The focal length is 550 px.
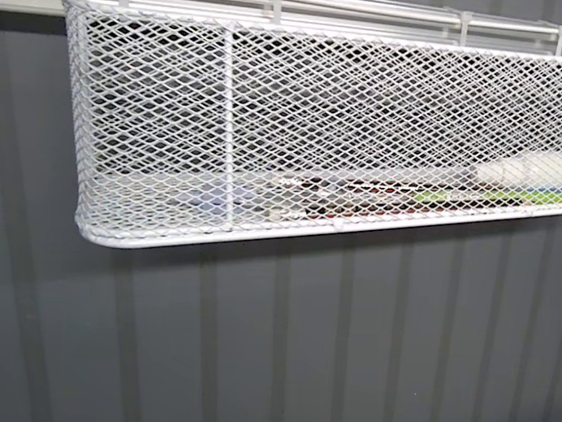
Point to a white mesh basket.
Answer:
(348, 132)

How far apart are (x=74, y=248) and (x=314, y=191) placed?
0.18 meters

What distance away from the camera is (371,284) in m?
0.50

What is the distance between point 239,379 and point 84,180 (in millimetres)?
247

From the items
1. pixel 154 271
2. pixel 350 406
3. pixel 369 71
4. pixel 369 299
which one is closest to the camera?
pixel 369 71

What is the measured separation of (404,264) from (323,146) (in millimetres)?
173

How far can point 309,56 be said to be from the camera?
358 millimetres

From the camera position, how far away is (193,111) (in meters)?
0.35

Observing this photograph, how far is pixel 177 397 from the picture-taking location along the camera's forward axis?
0.50 meters

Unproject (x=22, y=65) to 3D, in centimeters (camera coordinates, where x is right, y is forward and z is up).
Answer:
(-14.3, 38.7, 8.2)

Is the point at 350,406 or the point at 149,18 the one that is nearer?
the point at 149,18

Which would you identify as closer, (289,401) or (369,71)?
(369,71)

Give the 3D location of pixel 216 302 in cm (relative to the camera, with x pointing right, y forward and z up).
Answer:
(-4.4, 47.4, -6.7)

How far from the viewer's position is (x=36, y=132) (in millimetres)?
402

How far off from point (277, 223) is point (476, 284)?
29.9cm

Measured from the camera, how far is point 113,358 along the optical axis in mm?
471

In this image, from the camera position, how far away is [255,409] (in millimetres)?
521

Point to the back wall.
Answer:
(414,360)

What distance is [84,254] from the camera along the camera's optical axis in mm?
438
